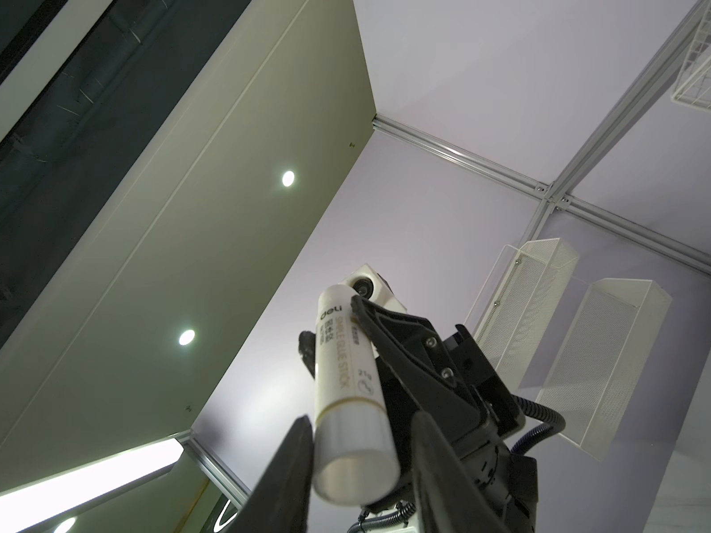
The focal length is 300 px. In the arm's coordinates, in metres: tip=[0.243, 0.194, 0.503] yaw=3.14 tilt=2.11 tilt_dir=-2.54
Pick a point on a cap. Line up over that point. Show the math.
Cap: at (353, 461)
Going straight down, the gripper lands at: (361, 431)
Offset right in the image ≈ -0.008 m
Offset up in the image ≈ -0.010 m
Image right, in the arm's axes = (cos(yaw), sin(yaw)) = (cos(3.14), sin(3.14)) = (-1.000, 0.002)
Image up, in the arm's axes = (-sin(yaw), cos(yaw)) = (-0.002, -1.000)
Move = offset right · image right + offset up · image up = -0.008 · (-1.000, 0.002) + (-0.010) · (-0.002, -1.000) = (0.008, 0.010) m
Target = tip + move = (0.243, 0.194) + (0.008, 0.010) = (0.251, 0.204) m
Distance to move = √(0.008² + 0.010²) = 0.013 m
Lined up to begin with (within 0.02 m)? 0.013 < 0.02, so yes
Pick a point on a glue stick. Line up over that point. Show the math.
Glue stick: at (344, 369)
Going straight down, the gripper lands at: (361, 431)
Offset right in the image ≈ 0.011 m (measured in the arm's xy plane; from this camera angle, the point appears left of the landing spot)
Offset up in the image ≈ 0.001 m
Image right, in the arm's axes = (cos(yaw), sin(yaw)) = (cos(3.14), sin(3.14)) = (-1.000, 0.002)
Image up, in the arm's axes = (-sin(yaw), cos(yaw)) = (-0.002, -1.000)
Move = offset right · image right + offset up · image up = 0.011 · (-1.000, 0.002) + 0.001 · (-0.002, -1.000) = (-0.011, -0.001) m
Target = tip + move = (0.243, 0.194) + (-0.011, -0.001) = (0.232, 0.193) m
Distance to move = √((-0.011)² + (-0.001)²) = 0.011 m
Lined up to begin with (within 0.02 m)? 0.011 < 0.02, so yes
